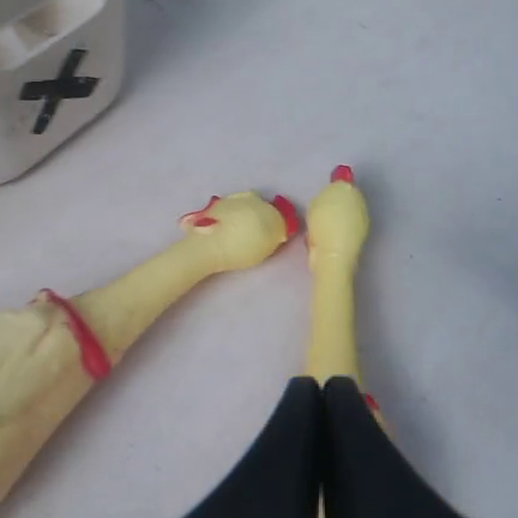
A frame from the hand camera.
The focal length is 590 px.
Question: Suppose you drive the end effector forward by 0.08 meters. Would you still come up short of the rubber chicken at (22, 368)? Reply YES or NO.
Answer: YES

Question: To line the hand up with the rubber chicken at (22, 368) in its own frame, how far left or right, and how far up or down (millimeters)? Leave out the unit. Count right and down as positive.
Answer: [-126, 59]

